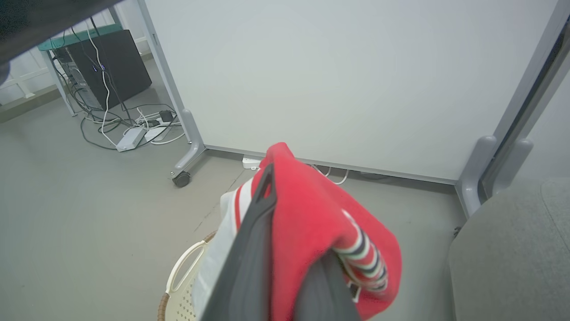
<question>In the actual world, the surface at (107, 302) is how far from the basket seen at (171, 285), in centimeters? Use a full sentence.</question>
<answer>The basket seen at (171, 285) lies at a distance from the surface at (107, 302) of about 30.7 cm.</answer>
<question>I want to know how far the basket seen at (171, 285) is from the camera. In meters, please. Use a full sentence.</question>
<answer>The camera is separated from the basket seen at (171, 285) by 0.402 m.</answer>
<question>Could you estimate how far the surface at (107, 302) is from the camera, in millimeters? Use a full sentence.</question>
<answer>Relative to the camera, the surface at (107, 302) sits at a depth of 534 mm.</answer>
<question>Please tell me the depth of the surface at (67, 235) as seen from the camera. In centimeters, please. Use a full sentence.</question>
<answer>Measured from the camera, the surface at (67, 235) is 71.6 cm away.</answer>
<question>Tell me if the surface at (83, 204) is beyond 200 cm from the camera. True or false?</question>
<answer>False.</answer>
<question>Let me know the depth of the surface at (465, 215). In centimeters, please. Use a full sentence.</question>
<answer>Measured from the camera, the surface at (465, 215) is 62.9 cm away.</answer>
